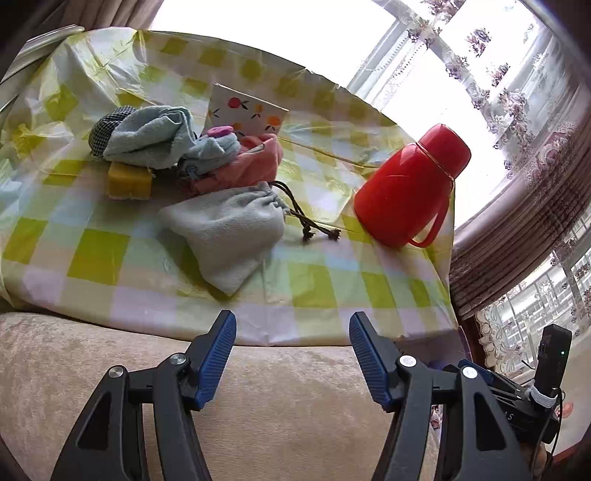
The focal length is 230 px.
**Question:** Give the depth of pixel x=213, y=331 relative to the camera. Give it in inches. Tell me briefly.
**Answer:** Pixel x=213, y=331 appears at a camera distance of 3.7in.

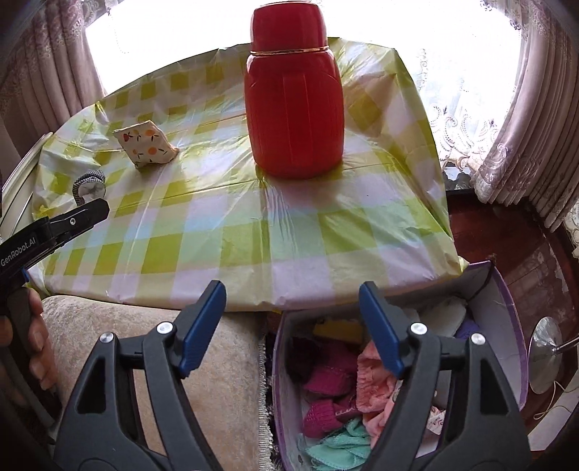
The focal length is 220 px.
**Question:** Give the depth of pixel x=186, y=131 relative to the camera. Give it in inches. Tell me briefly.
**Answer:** Pixel x=186, y=131 appears at a camera distance of 17.5in.

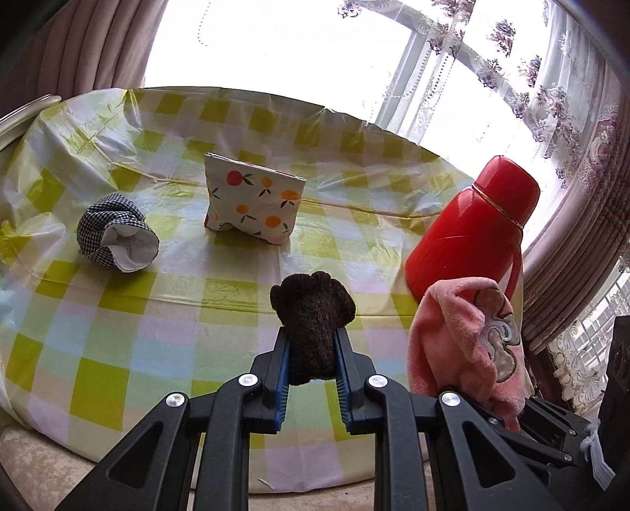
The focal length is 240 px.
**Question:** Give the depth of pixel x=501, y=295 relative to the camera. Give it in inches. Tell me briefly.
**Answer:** Pixel x=501, y=295 appears at a camera distance of 4.9in.

